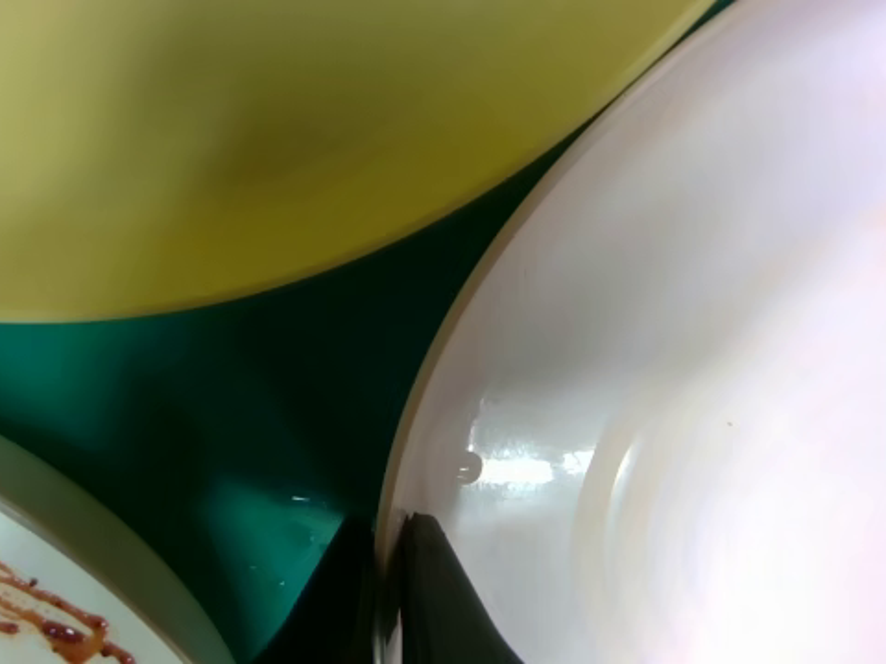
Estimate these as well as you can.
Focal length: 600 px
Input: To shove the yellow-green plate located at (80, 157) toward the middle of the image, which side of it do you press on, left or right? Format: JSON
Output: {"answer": "left"}
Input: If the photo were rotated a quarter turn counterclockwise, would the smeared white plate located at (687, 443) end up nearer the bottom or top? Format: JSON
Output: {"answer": "top"}
